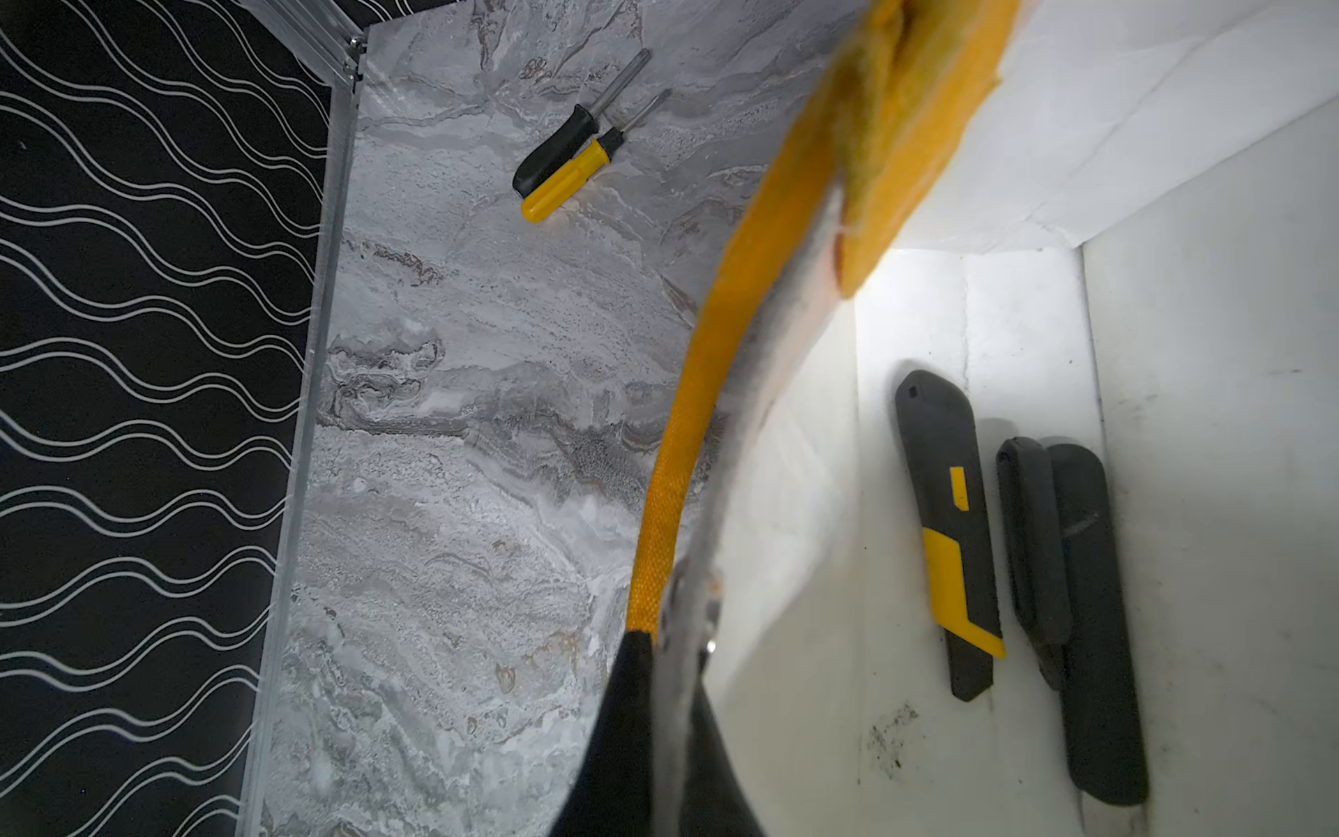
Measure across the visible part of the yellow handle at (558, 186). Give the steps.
Actual size ~ 7.4 cm
Edge pixels: (525, 217), (603, 148)
Apparent size = sqrt((603 - 525)**2 + (217 - 148)**2) = 104 px
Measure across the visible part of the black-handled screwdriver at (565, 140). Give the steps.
Actual size ~ 14.7 cm
Edge pixels: (517, 191), (650, 51)
Apparent size = sqrt((650 - 517)**2 + (191 - 51)**2) = 193 px
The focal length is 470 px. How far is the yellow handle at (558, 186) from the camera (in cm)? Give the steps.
Distance = focal length * actual size / apparent size = 470 * 7.4 / 104 = 33.4 cm
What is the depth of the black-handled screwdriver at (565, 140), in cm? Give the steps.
Distance = focal length * actual size / apparent size = 470 * 14.7 / 193 = 35.8 cm
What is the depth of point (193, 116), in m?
0.367
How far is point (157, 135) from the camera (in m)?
0.344
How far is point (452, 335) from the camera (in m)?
0.357
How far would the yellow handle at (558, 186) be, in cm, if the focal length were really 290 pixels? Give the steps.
Distance = focal length * actual size / apparent size = 290 * 7.4 / 104 = 20.6 cm
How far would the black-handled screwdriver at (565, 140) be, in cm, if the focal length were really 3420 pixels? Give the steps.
Distance = focal length * actual size / apparent size = 3420 * 14.7 / 193 = 260.5 cm
